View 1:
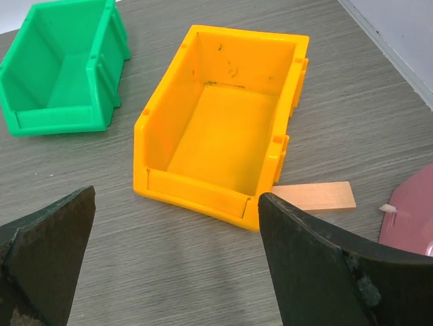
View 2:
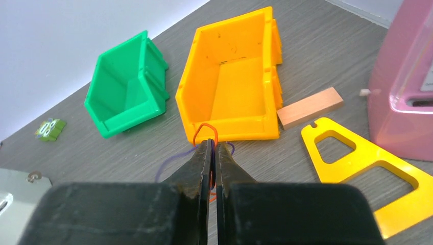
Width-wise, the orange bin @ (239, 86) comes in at 12.5 cm.
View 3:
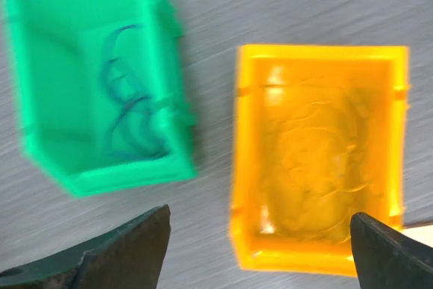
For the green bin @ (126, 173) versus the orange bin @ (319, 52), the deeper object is the green bin.
